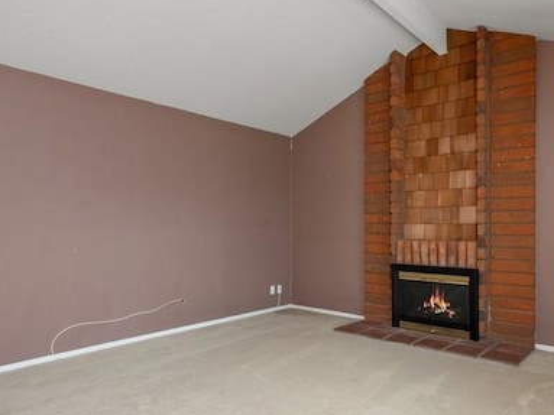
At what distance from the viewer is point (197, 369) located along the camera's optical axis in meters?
3.44

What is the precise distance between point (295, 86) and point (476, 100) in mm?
1914

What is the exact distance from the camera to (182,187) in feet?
15.8

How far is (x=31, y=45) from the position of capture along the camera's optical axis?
11.4 ft

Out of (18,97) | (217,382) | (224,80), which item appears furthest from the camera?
(224,80)

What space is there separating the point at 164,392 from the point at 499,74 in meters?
3.96

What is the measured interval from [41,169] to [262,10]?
87.7 inches

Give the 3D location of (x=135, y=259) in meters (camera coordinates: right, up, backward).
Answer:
(-1.35, -0.51, -4.41)

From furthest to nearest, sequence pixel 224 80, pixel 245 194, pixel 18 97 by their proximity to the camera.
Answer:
pixel 245 194
pixel 224 80
pixel 18 97

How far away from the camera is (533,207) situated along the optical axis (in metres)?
3.78

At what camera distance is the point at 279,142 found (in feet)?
19.2

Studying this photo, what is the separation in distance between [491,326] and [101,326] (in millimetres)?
3630

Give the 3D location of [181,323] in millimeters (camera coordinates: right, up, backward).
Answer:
(-987, -1229, -4734)

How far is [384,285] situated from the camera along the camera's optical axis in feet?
16.0

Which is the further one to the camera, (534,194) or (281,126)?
(281,126)

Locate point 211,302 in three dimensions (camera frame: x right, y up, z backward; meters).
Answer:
(-0.71, -1.08, -5.03)

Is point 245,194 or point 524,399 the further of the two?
point 245,194

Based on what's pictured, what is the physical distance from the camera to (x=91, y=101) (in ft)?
13.6

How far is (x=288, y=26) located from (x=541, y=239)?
297 centimetres

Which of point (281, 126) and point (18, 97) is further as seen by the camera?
point (281, 126)

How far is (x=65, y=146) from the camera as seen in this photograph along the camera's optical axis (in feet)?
13.0

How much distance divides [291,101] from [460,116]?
6.28ft

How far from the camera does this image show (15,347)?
3639mm
